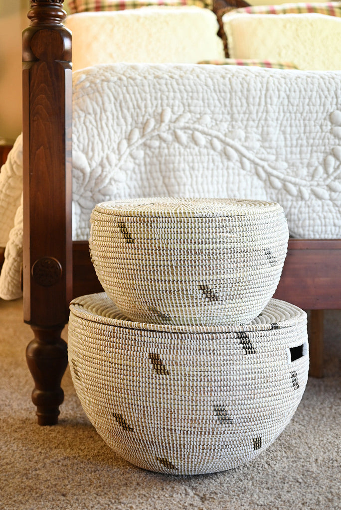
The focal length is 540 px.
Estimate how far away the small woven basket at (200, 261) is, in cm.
87.8
